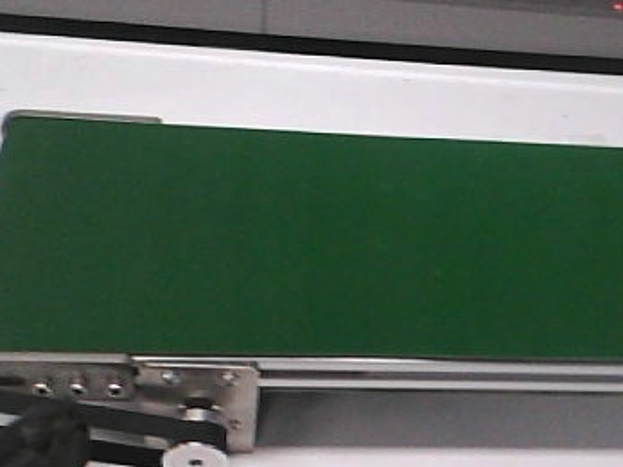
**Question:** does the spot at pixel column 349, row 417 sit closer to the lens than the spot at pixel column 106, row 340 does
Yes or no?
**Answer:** No.

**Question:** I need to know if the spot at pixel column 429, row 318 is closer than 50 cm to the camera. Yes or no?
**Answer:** Yes.

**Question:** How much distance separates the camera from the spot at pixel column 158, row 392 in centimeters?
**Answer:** Looks like 38 cm.

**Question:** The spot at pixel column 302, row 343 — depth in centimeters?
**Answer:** 38 cm, roughly.

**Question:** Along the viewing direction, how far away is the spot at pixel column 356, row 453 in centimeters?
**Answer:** It's about 42 cm away.

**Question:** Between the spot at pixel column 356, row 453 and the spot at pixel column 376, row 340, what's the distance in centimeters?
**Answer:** I'd say 7 cm.

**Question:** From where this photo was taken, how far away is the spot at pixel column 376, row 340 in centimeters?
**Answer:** Its depth is about 38 cm.

